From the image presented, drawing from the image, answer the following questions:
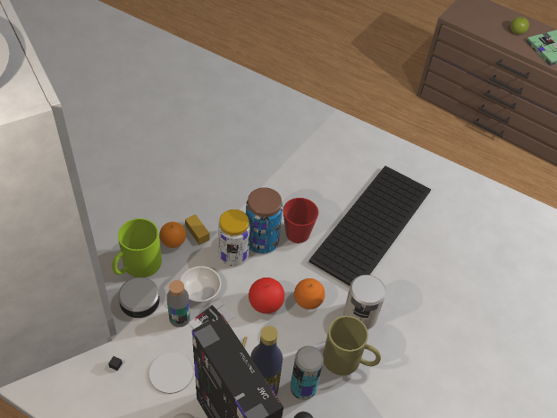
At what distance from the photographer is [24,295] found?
1213 millimetres

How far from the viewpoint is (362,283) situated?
4.781 ft

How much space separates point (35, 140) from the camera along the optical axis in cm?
97.4

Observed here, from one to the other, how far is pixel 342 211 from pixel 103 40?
2.936ft

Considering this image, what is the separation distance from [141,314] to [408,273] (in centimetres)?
60.0

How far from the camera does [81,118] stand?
6.079ft

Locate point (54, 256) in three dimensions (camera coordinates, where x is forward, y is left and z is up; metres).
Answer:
(1.175, 0.373, -0.079)

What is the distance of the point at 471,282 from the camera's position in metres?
1.608

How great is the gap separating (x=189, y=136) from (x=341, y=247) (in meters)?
0.511

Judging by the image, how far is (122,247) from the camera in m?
1.490

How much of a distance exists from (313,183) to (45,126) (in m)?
0.895

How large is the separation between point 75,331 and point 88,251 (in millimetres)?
229

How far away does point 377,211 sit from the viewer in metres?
1.697

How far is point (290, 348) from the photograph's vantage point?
1.477 meters

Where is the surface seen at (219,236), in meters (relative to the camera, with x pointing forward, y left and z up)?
(1.534, 0.128, -0.060)

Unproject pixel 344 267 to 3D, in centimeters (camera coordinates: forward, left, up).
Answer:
(159.4, -14.9, -13.1)

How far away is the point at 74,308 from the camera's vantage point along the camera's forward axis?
1.312 metres
